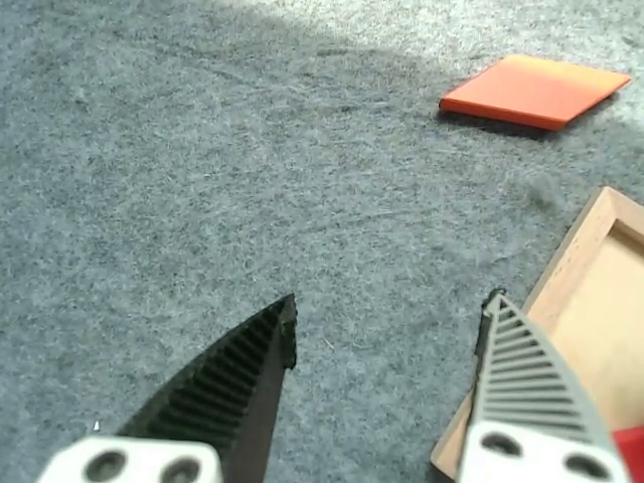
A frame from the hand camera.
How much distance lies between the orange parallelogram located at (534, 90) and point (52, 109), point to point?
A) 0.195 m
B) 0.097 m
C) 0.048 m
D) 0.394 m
A) 0.195 m
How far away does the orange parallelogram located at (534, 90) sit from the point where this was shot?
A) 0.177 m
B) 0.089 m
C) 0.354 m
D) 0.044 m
A) 0.177 m
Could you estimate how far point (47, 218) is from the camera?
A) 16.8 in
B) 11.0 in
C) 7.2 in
C) 7.2 in
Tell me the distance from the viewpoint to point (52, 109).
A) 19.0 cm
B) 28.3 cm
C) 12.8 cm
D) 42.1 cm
A) 19.0 cm
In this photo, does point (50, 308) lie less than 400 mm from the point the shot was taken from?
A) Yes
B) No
A) Yes
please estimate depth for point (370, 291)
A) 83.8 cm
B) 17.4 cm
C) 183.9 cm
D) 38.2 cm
B) 17.4 cm
